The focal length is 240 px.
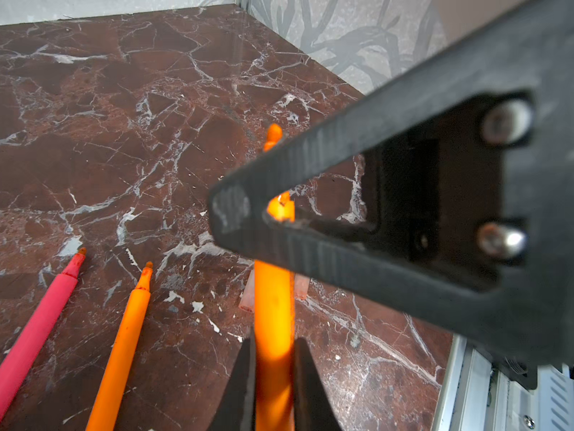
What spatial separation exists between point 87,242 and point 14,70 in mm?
271

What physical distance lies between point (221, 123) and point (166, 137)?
82 mm

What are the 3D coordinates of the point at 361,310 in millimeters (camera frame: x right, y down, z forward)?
(78, 94, 260)

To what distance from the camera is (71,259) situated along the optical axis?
0.637 feet

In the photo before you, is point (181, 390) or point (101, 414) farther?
point (181, 390)

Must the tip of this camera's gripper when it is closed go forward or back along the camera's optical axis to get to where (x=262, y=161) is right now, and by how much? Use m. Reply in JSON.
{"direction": "back", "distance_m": 0.039}

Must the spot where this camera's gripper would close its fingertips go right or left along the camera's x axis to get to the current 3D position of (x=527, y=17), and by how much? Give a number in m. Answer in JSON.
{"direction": "right", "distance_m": 0.045}

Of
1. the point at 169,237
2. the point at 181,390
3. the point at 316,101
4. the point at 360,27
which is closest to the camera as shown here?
the point at 181,390

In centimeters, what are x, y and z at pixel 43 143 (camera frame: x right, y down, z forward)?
(-26.9, -7.4, 25.3)

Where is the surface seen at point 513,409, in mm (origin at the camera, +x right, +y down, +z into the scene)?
(221, 177, 247)

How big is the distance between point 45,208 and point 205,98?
0.248 meters

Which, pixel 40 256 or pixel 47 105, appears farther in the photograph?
pixel 47 105

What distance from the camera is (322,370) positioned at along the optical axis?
218 millimetres

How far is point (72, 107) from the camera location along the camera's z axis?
29.0cm

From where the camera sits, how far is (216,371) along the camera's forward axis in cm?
19.4

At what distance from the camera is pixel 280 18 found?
0.637 metres

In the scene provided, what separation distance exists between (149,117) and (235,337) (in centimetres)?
28.6

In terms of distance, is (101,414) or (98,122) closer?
(101,414)

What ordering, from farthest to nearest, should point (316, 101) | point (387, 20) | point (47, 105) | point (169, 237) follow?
point (387, 20) > point (316, 101) > point (47, 105) > point (169, 237)

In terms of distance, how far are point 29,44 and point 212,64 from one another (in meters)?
0.255

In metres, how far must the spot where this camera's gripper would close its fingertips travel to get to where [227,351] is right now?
0.132

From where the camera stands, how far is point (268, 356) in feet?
0.273

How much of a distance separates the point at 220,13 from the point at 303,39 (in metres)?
0.213

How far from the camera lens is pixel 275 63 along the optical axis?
50.0cm

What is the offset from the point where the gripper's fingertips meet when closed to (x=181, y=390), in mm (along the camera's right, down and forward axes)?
(-76, 74, 86)

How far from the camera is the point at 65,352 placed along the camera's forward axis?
171mm

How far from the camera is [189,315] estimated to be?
20.9 centimetres
